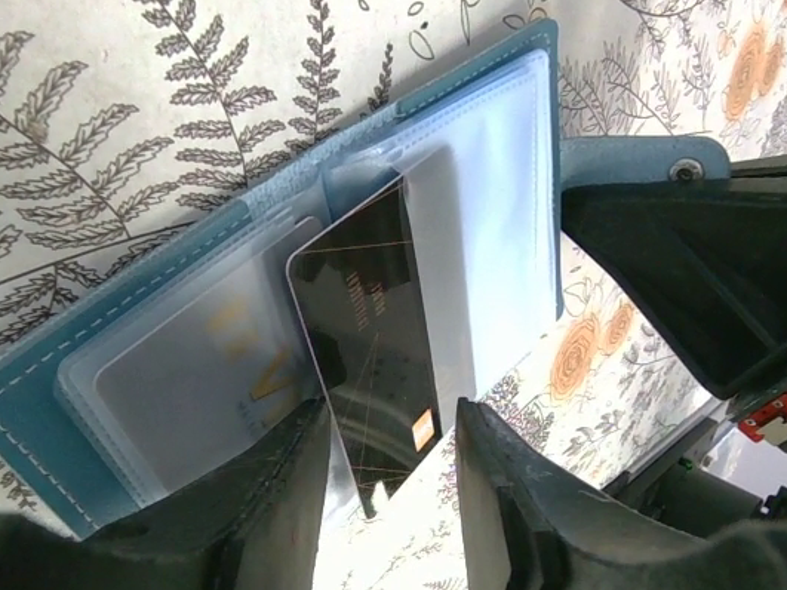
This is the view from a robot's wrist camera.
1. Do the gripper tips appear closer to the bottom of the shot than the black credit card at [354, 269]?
yes
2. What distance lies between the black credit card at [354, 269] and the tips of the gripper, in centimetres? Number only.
3.7
